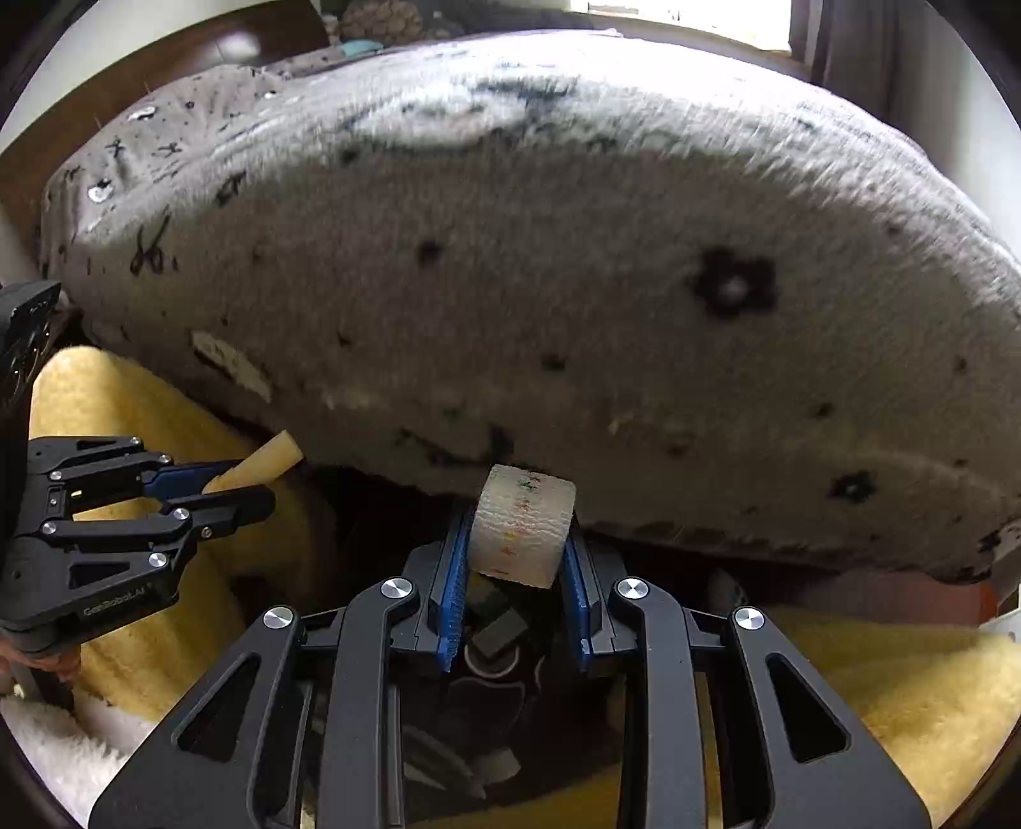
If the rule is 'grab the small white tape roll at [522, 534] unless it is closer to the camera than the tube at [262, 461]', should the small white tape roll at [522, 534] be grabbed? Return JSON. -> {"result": "no"}
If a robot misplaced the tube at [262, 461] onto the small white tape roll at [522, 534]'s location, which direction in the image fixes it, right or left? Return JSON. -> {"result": "left"}
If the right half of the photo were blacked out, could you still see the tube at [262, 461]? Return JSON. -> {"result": "yes"}
